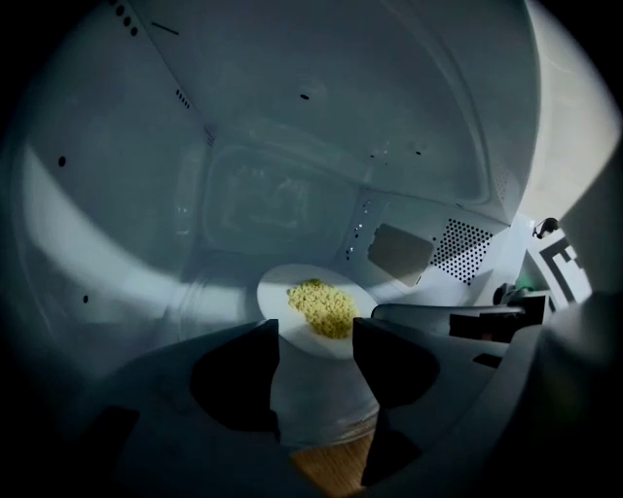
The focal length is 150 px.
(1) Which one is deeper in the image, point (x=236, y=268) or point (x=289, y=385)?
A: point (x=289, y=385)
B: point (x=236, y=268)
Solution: B
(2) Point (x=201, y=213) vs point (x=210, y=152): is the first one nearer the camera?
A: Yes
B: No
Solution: B
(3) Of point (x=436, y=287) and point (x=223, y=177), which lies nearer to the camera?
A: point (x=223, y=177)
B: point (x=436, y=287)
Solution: B
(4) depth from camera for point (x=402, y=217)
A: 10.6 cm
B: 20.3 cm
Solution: B
